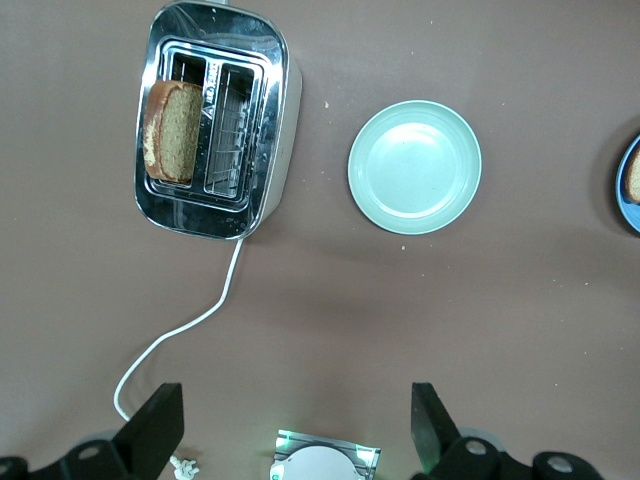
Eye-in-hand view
Is the mint green plate at (x=414, y=159) found to the left or right of the bread slice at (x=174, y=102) in this wrist-cam image?
right

The mint green plate at (x=414, y=159) stays put while the bread slice is moved to it. Is that move closer to the camera or farther from the camera?
farther

Compared with 90 millimetres, is the mint green plate at (x=414, y=159) wider?
Yes.

